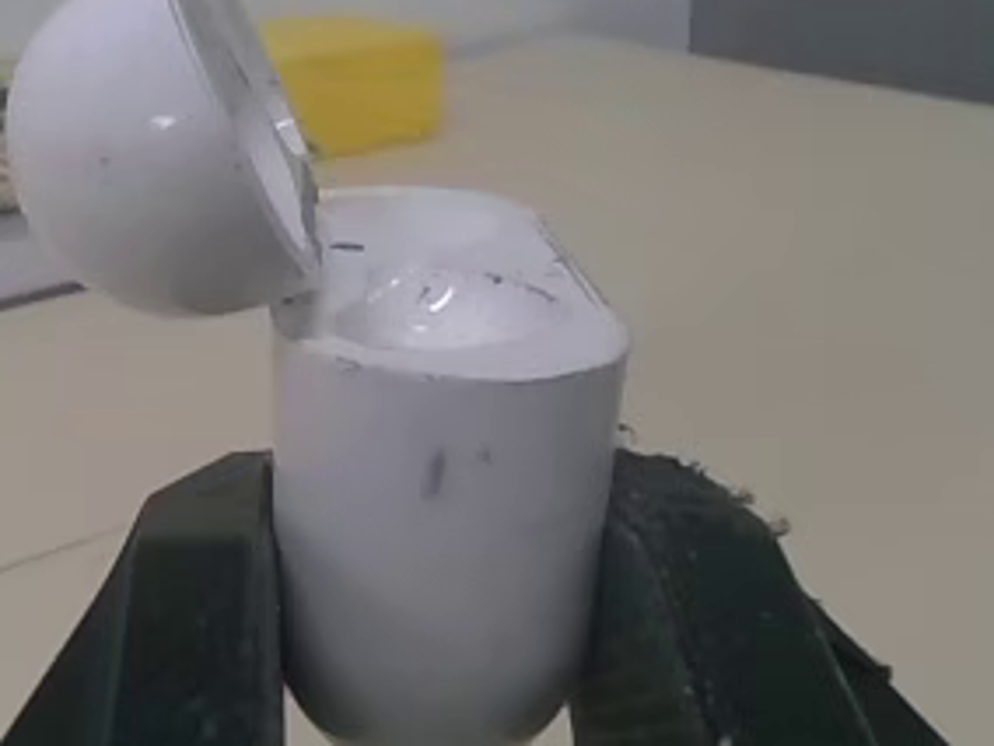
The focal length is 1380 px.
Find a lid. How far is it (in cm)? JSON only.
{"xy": [155, 152], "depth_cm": 7.1}
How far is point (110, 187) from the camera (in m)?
0.072
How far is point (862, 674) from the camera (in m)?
0.068
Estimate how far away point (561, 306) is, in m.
0.079
